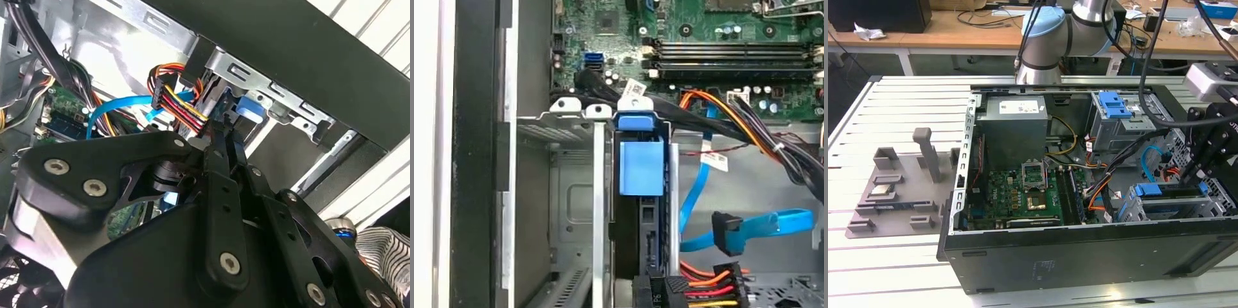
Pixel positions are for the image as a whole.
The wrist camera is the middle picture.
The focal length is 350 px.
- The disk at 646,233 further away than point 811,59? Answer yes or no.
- no
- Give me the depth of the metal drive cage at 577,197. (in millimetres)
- 327mm
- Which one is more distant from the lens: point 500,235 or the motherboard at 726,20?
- the motherboard at 726,20
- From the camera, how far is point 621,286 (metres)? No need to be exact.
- 0.17m
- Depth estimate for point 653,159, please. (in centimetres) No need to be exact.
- 17cm
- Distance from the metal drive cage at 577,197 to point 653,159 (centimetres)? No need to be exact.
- 17cm
